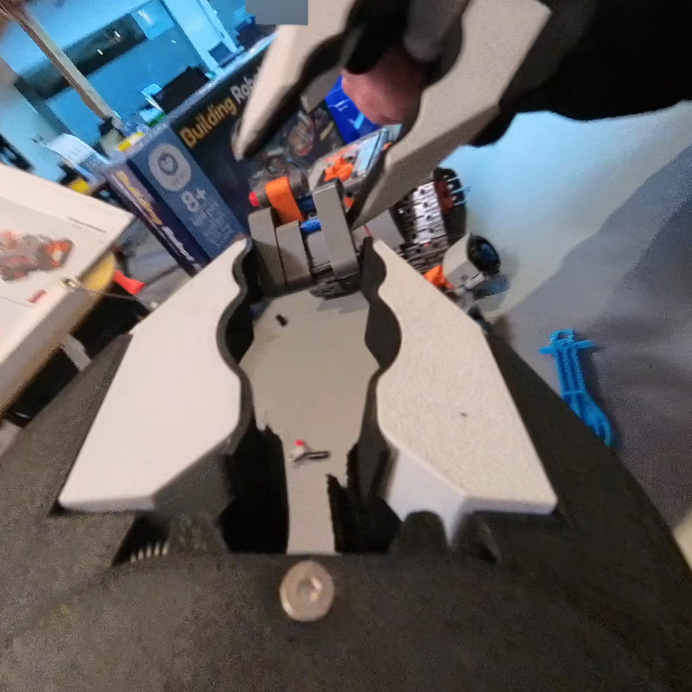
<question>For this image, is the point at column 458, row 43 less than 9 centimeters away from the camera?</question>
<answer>No.</answer>
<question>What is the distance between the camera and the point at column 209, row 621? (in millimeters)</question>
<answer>The point at column 209, row 621 sits about 50 millimeters away.</answer>
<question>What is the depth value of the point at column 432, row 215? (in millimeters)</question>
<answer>About 374 millimeters.</answer>
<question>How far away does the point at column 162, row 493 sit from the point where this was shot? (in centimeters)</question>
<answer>6.5 centimeters.</answer>
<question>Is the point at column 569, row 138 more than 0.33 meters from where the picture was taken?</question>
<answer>Yes.</answer>
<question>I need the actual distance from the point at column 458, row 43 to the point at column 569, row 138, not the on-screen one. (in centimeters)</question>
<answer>About 37.8 centimeters apart.</answer>
